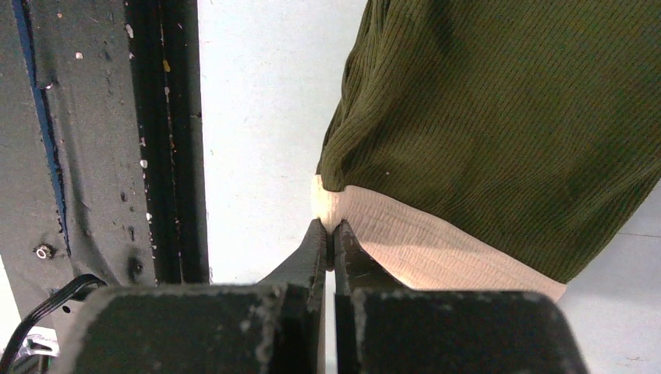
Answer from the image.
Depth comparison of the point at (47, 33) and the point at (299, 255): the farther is the point at (47, 33).
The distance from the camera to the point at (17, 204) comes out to 0.207 m.
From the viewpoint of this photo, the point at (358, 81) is 0.140 m away.
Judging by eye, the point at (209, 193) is 0.184 m from the camera.
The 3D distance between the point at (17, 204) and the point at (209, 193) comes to 0.131 m.
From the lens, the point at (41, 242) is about 0.213 m away.
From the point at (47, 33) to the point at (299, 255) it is 0.180 m.
